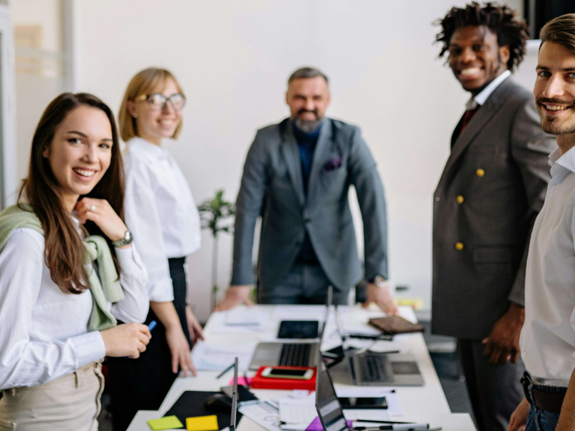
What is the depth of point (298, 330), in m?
2.424
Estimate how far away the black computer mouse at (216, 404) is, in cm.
172.8
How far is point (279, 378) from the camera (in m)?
1.879
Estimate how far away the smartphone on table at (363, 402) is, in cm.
177.1
